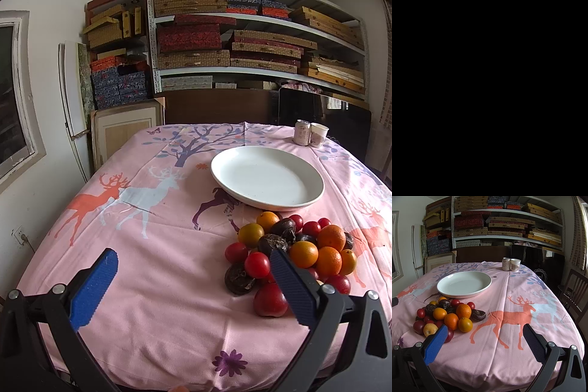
Is the paper cup at (515, 264) located more distant from the camera compared to the empty white plate at (485, 288)?
yes
What's the camera depth reading for the can at (505, 264) (inches)? A rough figure will do. Reply in plain English.
Close to 25 inches.
Find the depth of pixel (544, 266). Answer in inches. A rough figure will do. Reply in plain English.
Close to 49 inches.
The paper cup at (515, 264) from the can at (505, 264), distance (inches)? A rough figure will do. Reply in plain English.
Straight line: 3 inches.
What depth would a depth sensor at the camera report for pixel (509, 256) (inches)? A rough figure will do. Reply in plain English.
Close to 52 inches.
what is distance of pixel (450, 244) to the camera
Answer in inches. A rough figure will do. Reply in plain English.
Pixel (450, 244) sits about 53 inches away.
Pixel (450, 244) to the empty white plate at (485, 288), how far (inches)? A rough figure will do. Reply in plain English.
58 inches
